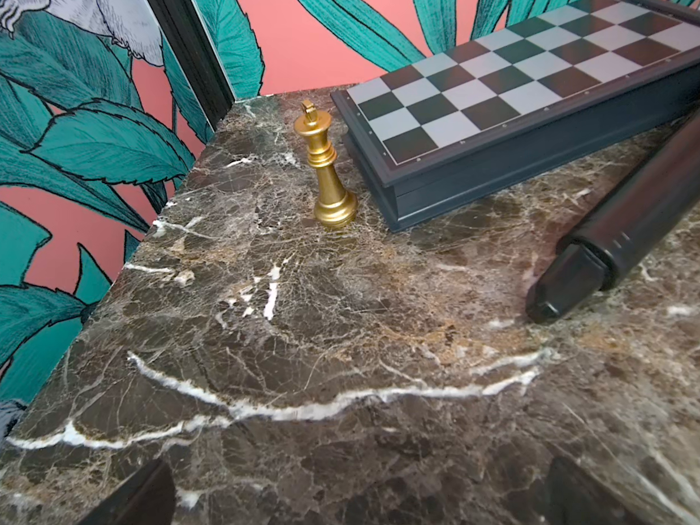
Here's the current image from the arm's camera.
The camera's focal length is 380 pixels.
* **gripper centering move for the checkered chessboard case near (535,94):** right by 11.6 cm, then up by 6.8 cm
* **the checkered chessboard case near (535,94) along-axis distance ahead of gripper:** 20.0 cm
